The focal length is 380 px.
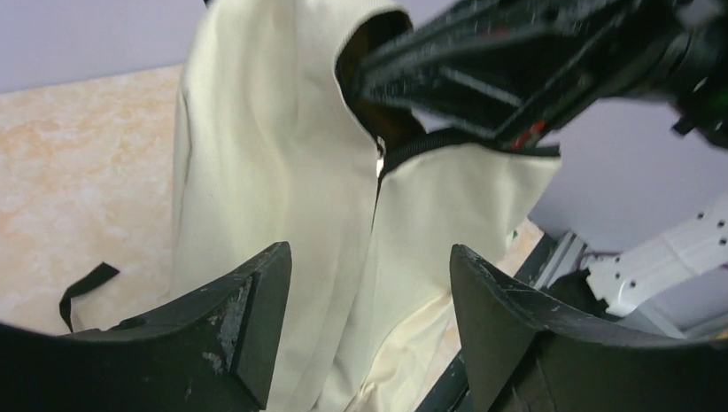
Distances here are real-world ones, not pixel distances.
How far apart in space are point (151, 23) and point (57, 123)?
0.219 meters

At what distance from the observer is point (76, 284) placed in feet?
1.411

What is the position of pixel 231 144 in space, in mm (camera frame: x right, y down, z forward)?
(-61, -28, 177)

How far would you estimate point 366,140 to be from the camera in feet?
0.592

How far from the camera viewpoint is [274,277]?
0.408ft

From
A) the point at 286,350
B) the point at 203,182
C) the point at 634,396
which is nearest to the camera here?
the point at 634,396

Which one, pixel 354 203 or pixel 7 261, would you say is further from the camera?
pixel 7 261

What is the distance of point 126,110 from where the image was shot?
0.607 metres

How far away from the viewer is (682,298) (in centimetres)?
74.8

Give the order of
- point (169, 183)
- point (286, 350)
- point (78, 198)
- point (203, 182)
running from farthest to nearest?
point (169, 183) > point (78, 198) > point (286, 350) > point (203, 182)

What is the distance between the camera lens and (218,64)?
170mm

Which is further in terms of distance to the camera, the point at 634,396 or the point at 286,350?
the point at 286,350

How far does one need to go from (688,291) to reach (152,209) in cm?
96.2

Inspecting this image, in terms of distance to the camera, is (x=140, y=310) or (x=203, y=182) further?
(x=140, y=310)

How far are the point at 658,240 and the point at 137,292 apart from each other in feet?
2.077

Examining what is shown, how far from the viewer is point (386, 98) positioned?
6.72 inches

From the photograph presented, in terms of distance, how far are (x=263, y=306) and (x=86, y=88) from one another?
67.9 cm

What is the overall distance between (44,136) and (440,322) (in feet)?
1.901

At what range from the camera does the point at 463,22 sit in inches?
6.27

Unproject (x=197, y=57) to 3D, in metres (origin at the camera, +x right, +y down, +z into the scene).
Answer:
(-0.072, -0.064, 0.164)

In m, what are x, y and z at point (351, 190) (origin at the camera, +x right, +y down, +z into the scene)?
(-0.006, -0.008, 0.190)

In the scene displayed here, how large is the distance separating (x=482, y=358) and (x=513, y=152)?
144 mm

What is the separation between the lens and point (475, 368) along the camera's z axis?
4.38 inches
